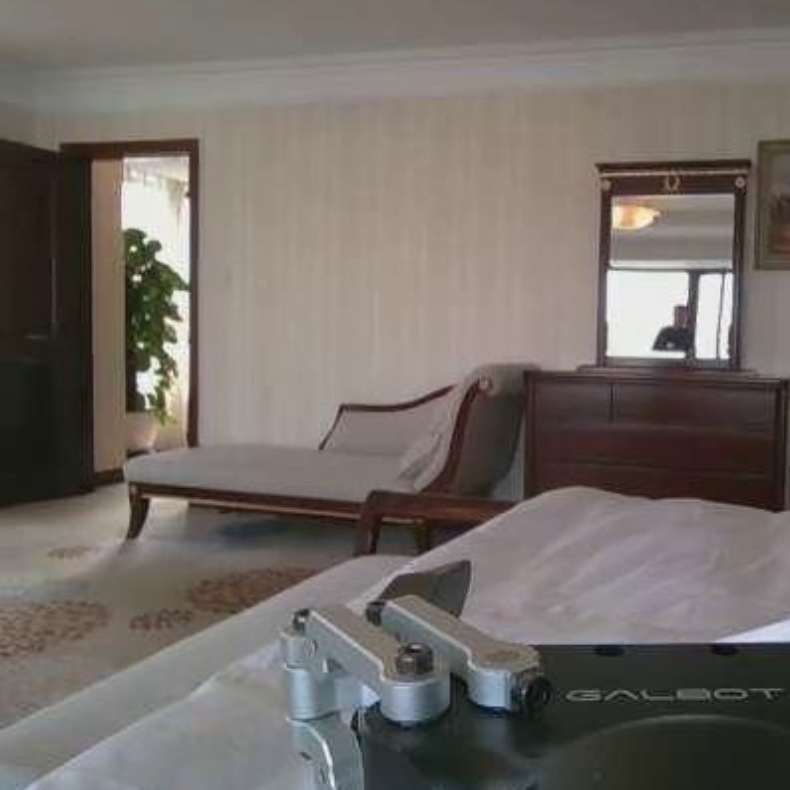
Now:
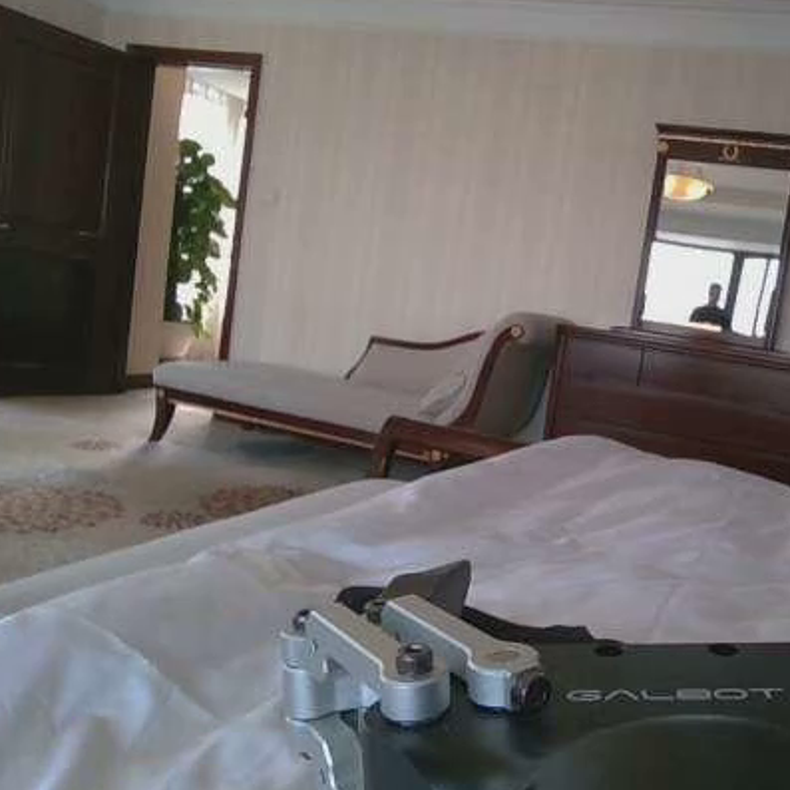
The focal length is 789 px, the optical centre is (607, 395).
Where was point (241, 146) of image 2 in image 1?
[187, 229]
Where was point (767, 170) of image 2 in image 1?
[709, 195]
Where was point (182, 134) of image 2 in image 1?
[125, 224]
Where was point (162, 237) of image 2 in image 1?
[116, 330]
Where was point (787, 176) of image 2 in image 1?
[729, 198]
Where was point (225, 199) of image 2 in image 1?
[177, 283]
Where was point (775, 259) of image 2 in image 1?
[729, 276]
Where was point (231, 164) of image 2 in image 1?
[179, 247]
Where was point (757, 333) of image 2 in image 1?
[720, 355]
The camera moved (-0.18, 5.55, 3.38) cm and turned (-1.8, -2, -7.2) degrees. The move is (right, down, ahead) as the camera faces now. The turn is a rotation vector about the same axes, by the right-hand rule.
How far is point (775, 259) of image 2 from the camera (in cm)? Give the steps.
In image 1: (729, 276)
Lens distortion: small
With the camera's turn undone = (729, 276) rotated by (1.8, 2, 7.2) degrees = (774, 268)
Disparity in y = 268 - 259 = 9 px, too small to triangulate
Depth ≈ 352.9 cm
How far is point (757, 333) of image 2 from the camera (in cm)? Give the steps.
In image 1: (720, 355)
Lens distortion: small
With the camera's turn undone = (720, 355) rotated by (1.8, 2, 7.2) degrees = (754, 346)
Disparity in y = 346 - 333 = 13 px
Pixels from centre = 346 - 395 = -49 px
Depth = (focal length * move down - pixels from centre * move ahead) / disparity = (789 * 5.55 - (-49) * 3.38) / 13 = (4378.95 - (-165.62)) / 13 = 4544.57 / 13 = 349.6 cm
